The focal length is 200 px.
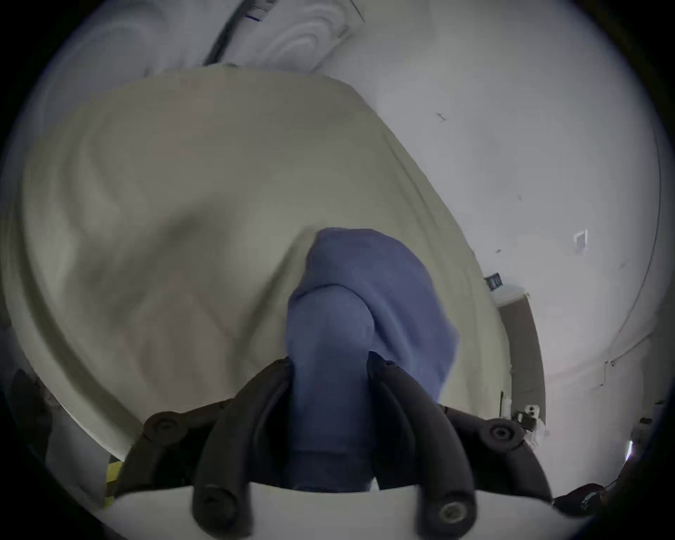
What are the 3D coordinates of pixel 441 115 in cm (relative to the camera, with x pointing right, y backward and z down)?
(50.6, -69.7, -76.6)

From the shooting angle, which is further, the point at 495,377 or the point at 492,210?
the point at 492,210

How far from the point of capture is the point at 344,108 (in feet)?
1.337

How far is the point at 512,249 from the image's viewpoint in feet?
3.522

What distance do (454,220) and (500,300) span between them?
105.2cm

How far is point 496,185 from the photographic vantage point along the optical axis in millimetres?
838

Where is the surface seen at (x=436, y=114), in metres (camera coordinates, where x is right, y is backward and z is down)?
(0.482, -0.702, -0.771)

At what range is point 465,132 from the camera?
0.710 meters

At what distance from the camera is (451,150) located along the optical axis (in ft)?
2.665

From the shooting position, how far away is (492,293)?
1.406m

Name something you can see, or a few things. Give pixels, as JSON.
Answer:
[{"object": "blue cloth", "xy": [365, 292]}]

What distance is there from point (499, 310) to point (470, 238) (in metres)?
0.797

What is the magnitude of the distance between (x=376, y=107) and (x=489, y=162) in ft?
2.197

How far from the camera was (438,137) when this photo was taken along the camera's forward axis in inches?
30.94

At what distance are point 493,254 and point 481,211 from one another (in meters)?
0.393

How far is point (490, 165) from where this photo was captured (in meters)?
0.778
